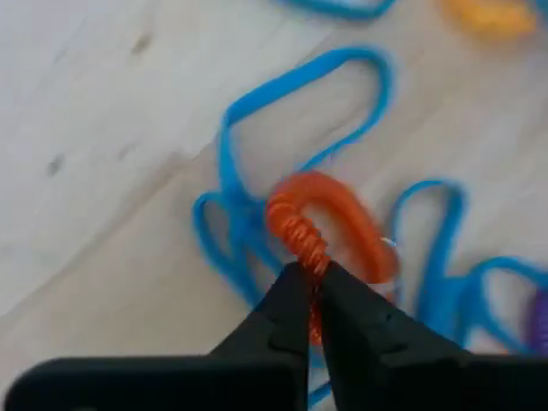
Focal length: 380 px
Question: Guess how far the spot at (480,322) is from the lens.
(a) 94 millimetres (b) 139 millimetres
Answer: b

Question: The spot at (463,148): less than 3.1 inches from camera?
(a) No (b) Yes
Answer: a

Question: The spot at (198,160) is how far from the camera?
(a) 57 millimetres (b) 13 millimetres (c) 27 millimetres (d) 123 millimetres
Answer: d

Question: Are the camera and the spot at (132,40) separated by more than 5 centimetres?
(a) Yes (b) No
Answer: a

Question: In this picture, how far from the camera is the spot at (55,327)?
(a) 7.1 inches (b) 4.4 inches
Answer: b

